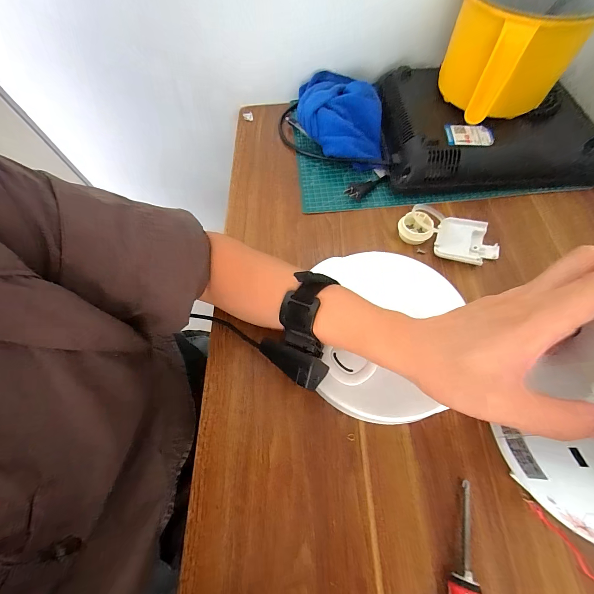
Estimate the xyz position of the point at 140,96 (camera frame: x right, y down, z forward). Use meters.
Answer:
(-0.275, -0.352, 0.520)

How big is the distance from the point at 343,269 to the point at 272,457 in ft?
0.77

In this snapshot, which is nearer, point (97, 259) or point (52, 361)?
point (52, 361)

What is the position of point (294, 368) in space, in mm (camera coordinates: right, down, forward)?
(-2, 66, 276)

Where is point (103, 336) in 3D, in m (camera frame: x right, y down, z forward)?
(-0.150, 0.031, 0.231)

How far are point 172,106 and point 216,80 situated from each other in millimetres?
114

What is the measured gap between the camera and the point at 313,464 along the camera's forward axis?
29.9 centimetres

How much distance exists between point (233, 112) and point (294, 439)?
582 millimetres

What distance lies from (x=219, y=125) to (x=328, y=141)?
0.26 m

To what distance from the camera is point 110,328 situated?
237 millimetres

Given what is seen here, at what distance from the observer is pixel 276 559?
268 mm

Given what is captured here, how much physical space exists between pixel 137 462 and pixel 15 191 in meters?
0.23

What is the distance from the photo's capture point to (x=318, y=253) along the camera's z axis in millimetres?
427

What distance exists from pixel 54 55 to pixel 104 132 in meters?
0.15

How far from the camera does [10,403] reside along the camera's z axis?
7.06 inches

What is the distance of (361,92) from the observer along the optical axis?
1.544 ft

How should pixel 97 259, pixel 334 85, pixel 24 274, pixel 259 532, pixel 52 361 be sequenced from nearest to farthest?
pixel 24 274
pixel 52 361
pixel 97 259
pixel 259 532
pixel 334 85

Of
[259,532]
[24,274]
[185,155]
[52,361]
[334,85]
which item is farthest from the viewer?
[185,155]

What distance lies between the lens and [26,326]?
177 mm

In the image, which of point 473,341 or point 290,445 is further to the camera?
point 290,445

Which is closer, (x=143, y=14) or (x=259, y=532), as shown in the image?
(x=259, y=532)

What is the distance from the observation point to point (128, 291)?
9.80 inches

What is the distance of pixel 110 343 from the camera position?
0.24 metres
